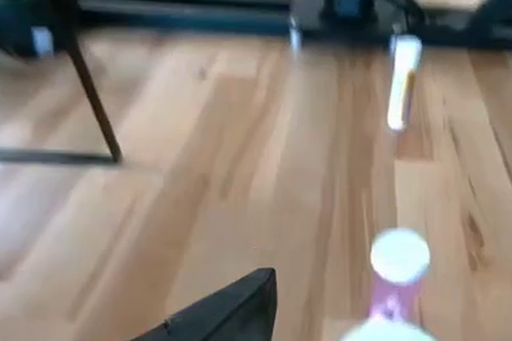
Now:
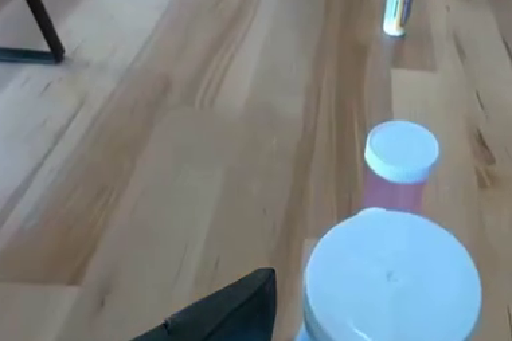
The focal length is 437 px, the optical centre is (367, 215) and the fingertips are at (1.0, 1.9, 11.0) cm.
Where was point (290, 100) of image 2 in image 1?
[309, 191]
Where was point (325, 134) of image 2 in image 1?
[340, 222]
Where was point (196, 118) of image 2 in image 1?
[231, 212]
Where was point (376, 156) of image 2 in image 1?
[380, 262]
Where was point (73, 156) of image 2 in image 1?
[132, 249]
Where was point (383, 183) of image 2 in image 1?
[386, 283]
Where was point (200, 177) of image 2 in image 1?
[236, 266]
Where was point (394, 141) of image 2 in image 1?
[394, 248]
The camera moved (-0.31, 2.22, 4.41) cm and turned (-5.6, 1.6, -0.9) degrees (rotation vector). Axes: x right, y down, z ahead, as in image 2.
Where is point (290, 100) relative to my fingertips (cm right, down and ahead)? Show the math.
In image 1: (309, 191)
Lens distortion: small
Without the rotation = (309, 191) rotated by (5.6, -1.6, 0.9) degrees = (297, 147)
Disparity in y = 147 - 100 = 47 px
Pixels from centre = 147 - 215 = -68 px
Depth = (focal length * move down - pixels from centre * move ahead) / disparity = (437 * 2.22 - (-68) * 4.41) / 47 = (970.14 - (-299.88)) / 47 = 1270.02 / 47 = 27.0 cm
Right of the camera = (x - centre x) * depth / focal length = (290 - 367) * 27.0 / 437 = -4.8 cm
Down from the camera = (y - centre y) * depth / focal length = (100 - 215) * 27.0 / 437 = -7.1 cm
Offset = (right, down, depth) - fingertips = (-4.8, -7.1, 27.0) - (1.0, 1.9, 11.0) = (-5.8, -9.0, 16.0) cm
Is that point where the fingertips would close? no
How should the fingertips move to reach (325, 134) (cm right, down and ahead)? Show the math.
In image 1: (340, 222)
Lens distortion: small
Without the rotation = (340, 222) rotated by (5.6, -1.6, 0.9) degrees = (328, 179)
Disparity in y = 179 - 134 = 45 px
Pixels from centre = 179 - 215 = -36 px
Depth = (focal length * move down - pixels from centre * move ahead) / disparity = (437 * 2.22 - (-36) * 4.41) / 45 = (970.14 - (-158.76)) / 45 = 1128.9 / 45 = 25.1 cm
Right of the camera = (x - centre x) * depth / focal length = (325 - 367) * 25.1 / 437 = -2.4 cm
Down from the camera = (y - centre y) * depth / focal length = (134 - 215) * 25.1 / 437 = -4.7 cm
Offset = (right, down, depth) - fingertips = (-2.4, -4.7, 25.1) - (1.0, 1.9, 11.0) = (-3.4, -6.6, 14.1) cm
Is that point where the fingertips would close? no
